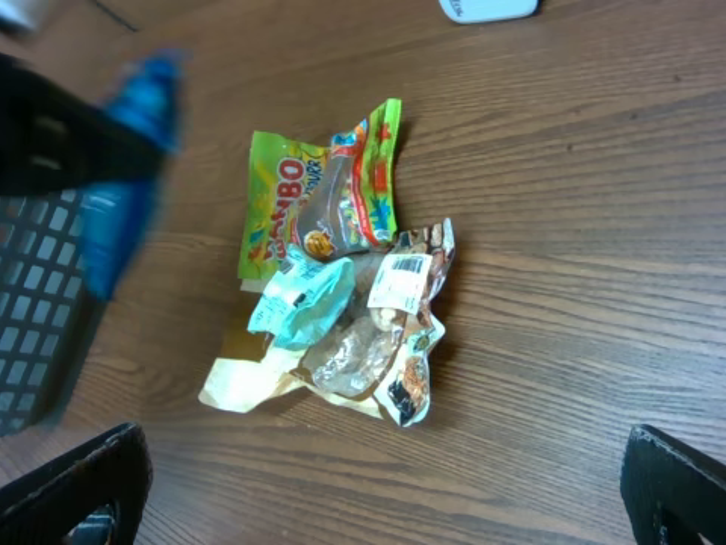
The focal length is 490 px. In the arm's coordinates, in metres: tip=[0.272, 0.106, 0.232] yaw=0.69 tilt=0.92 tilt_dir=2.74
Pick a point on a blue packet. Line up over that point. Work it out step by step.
Blue packet: at (120, 202)
Where the gripper would land: (591, 453)
Offset right in the picture ≈ -0.207 m
Offset up in the picture ≈ 0.132 m
Picture right, in the arm's axes = (cos(yaw), sin(yaw)) = (cos(0.69), sin(0.69)) = (0.771, 0.637)
Picture up, in the arm's axes = (-sin(yaw), cos(yaw)) = (-0.637, 0.771)
Move = offset right × picture right + offset up × picture up = -0.207 × (0.771, 0.637) + 0.132 × (-0.637, 0.771) = (-0.244, -0.030) m
Target = tip + move = (0.272, 0.106) + (-0.244, -0.030) = (0.028, 0.076) m
Distance to move = √((-0.244)² + (-0.030)²) = 0.246 m
Lined up already (within 0.02 m)? 0.246 ≥ 0.02, so no
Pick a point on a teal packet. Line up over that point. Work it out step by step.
Teal packet: at (307, 292)
Where the gripper would land: (591, 453)
Offset right in the picture ≈ -0.157 m
Offset up in the picture ≈ 0.101 m
Picture right, in the arm's axes = (cos(yaw), sin(yaw)) = (cos(0.69), sin(0.69)) = (0.771, 0.637)
Picture up, in the arm's axes = (-sin(yaw), cos(yaw)) = (-0.637, 0.771)
Move = offset right × picture right + offset up × picture up = -0.157 × (0.771, 0.637) + 0.101 × (-0.637, 0.771) = (-0.185, -0.022) m
Target = tip + move = (0.272, 0.106) + (-0.185, -0.022) = (0.087, 0.084) m
Distance to move = √((-0.185)² + (-0.022)²) = 0.186 m
Lined up already (within 0.02 m)? 0.186 ≥ 0.02, so no
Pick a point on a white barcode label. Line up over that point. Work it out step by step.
White barcode label: at (403, 274)
Where the gripper would land: (591, 453)
Offset right in the picture ≈ -0.110 m
Offset up in the picture ≈ 0.122 m
Picture right, in the arm's axes = (cos(yaw), sin(yaw)) = (cos(0.69), sin(0.69)) = (0.771, 0.637)
Picture up, in the arm's axes = (-sin(yaw), cos(yaw)) = (-0.637, 0.771)
Move = offset right × picture right + offset up × picture up = -0.110 × (0.771, 0.637) + 0.122 × (-0.637, 0.771) = (-0.163, 0.024) m
Target = tip + move = (0.272, 0.106) + (-0.163, 0.024) = (0.109, 0.130) m
Distance to move = √((-0.163)² + 0.024²) = 0.165 m
Lined up already (within 0.02 m)? 0.165 ≥ 0.02, so no
